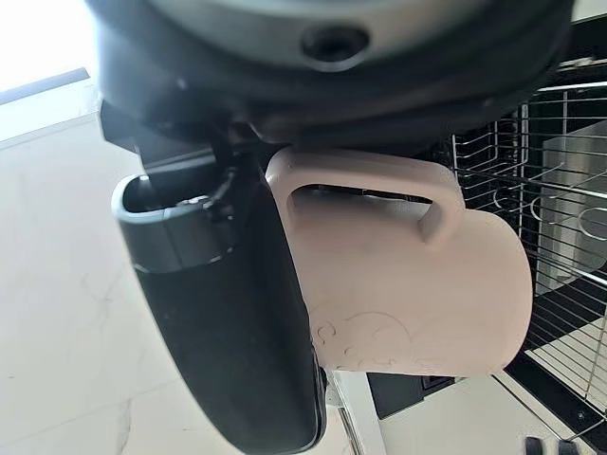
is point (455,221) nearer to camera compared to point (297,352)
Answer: No
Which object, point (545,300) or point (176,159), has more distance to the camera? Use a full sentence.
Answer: From the camera's viewpoint, the farther of point (545,300) and point (176,159) is point (545,300).
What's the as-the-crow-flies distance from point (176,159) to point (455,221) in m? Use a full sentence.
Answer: From point (176,159) to point (455,221) it is 0.081 metres.
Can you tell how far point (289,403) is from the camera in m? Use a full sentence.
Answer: The depth of point (289,403) is 0.067 metres.
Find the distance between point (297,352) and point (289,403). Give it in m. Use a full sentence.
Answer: The distance separating point (297,352) and point (289,403) is roughly 0.012 metres.
